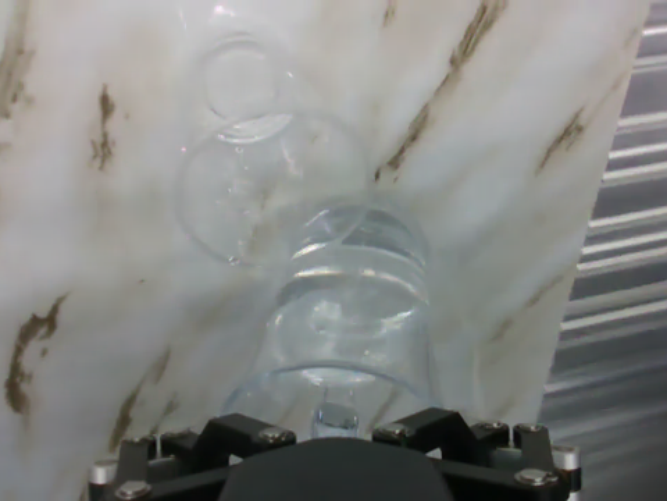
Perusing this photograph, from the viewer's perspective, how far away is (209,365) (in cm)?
42.0

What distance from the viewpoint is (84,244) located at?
0.34 metres

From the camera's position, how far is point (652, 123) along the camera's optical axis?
38.3 centimetres

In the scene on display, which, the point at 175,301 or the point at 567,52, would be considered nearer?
the point at 567,52

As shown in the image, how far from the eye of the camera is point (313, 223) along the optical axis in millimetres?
361

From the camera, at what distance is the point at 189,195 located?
0.33m

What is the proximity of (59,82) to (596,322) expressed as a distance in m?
0.42

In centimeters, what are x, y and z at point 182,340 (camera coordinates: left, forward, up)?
(9.5, 39.8, -5.6)

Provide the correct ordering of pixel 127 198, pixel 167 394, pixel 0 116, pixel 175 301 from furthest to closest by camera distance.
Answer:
1. pixel 167 394
2. pixel 175 301
3. pixel 127 198
4. pixel 0 116

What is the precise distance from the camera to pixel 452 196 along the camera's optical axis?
37.7cm

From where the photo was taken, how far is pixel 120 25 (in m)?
0.27

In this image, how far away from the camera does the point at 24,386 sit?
39.0cm

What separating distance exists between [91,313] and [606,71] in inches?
12.69

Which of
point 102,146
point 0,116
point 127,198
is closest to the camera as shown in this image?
point 0,116

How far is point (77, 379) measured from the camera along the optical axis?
39.8 centimetres

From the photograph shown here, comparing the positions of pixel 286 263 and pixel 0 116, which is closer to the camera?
pixel 0 116

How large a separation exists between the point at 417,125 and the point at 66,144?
6.95 inches

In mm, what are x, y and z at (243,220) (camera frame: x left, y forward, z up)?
(50, 350, 17)

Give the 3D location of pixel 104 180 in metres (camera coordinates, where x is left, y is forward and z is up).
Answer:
(0.113, 0.314, 0.035)

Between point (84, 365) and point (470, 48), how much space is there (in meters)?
0.29

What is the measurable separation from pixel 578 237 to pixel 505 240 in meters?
0.06

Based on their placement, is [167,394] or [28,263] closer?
[28,263]

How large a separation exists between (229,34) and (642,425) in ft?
1.90
